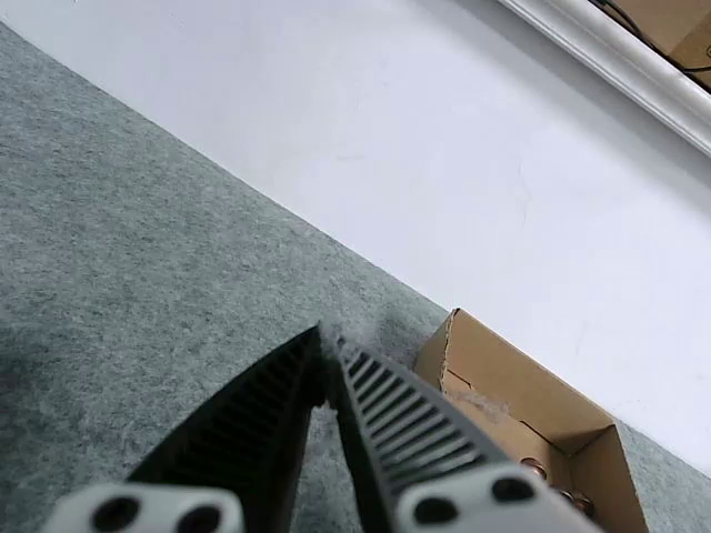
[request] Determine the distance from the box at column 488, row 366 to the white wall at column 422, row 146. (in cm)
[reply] The box at column 488, row 366 and the white wall at column 422, row 146 are 19.4 centimetres apart.
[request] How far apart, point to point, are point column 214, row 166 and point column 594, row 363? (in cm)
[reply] distance from point column 214, row 166 to point column 594, row 363 is roughly 41.4 centimetres
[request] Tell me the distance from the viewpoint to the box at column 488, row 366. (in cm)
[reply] The camera is separated from the box at column 488, row 366 by 39.4 centimetres.
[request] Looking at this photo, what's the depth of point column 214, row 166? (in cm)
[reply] The camera sees point column 214, row 166 at a depth of 46.1 centimetres.
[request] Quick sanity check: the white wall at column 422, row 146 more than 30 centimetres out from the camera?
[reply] yes
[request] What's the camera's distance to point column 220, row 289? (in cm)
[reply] From the lens, point column 220, row 289 is about 33.3 centimetres away.
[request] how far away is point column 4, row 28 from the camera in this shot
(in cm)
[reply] From the lens, point column 4, row 28 is about 44.2 centimetres away.
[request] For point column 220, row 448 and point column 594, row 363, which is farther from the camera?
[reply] Looking at point column 220, row 448 and point column 594, row 363, the one further back is point column 594, row 363.
